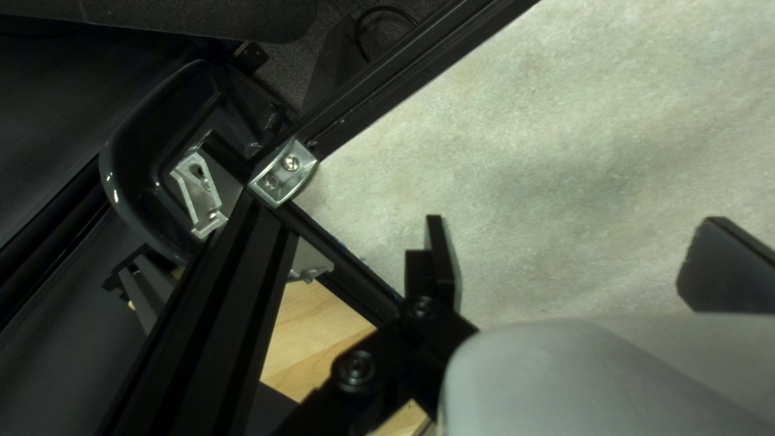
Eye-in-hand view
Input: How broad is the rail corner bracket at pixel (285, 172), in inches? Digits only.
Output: 0.8
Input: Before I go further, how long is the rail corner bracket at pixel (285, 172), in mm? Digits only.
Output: 35
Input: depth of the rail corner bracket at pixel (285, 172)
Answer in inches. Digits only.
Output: 8.9
